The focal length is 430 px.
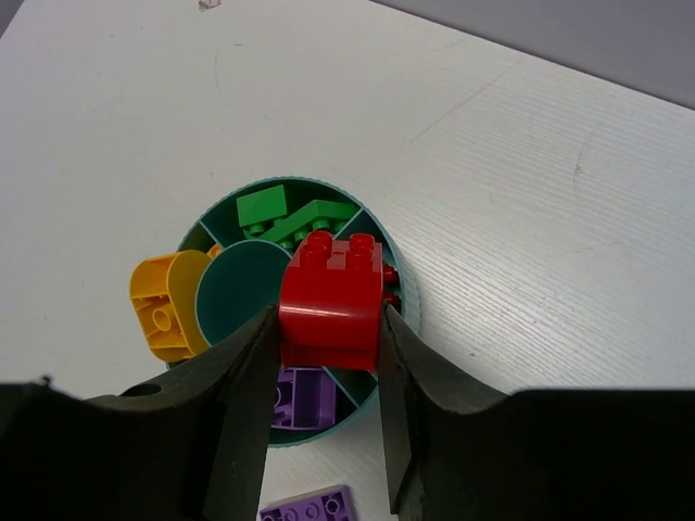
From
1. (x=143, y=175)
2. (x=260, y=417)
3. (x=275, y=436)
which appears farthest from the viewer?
(x=143, y=175)

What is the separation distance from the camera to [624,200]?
27.8cm

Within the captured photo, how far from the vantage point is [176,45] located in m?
0.43

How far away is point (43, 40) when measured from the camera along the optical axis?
0.49 m

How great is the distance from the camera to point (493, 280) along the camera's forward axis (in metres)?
0.29

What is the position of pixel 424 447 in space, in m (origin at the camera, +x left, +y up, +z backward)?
(-0.011, -0.025, -0.059)

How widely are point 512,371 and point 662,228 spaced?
13.2 cm

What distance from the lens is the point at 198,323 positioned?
0.712 ft

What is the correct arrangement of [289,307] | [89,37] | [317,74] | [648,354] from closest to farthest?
[289,307], [648,354], [317,74], [89,37]

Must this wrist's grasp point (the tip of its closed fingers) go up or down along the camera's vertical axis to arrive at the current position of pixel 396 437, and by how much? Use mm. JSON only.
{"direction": "down", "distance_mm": 19}

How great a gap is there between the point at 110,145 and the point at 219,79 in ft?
0.44

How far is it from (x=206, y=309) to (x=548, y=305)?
0.21m

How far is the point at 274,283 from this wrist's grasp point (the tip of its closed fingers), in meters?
0.11

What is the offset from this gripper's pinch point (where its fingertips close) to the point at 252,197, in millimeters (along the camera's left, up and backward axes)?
(51, 58, -105)

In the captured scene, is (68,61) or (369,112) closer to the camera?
(369,112)

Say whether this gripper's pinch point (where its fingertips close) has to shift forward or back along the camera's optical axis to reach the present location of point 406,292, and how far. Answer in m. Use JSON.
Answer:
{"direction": "forward", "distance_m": 0.076}

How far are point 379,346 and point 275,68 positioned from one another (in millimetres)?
334

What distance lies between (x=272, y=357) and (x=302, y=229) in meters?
0.12

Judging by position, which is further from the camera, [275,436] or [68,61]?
[68,61]

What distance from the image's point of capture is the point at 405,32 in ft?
1.15

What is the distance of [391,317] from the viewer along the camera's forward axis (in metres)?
0.13

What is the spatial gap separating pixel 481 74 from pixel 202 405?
1.090ft

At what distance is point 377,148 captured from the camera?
338mm

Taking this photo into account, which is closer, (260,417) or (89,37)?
(260,417)

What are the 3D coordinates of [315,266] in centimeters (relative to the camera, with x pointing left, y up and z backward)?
(1.1, 0.0, -14.6)

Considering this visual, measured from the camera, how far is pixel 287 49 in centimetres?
38.4

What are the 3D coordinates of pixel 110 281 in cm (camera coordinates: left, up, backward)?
(22.1, -1.4, -39.3)
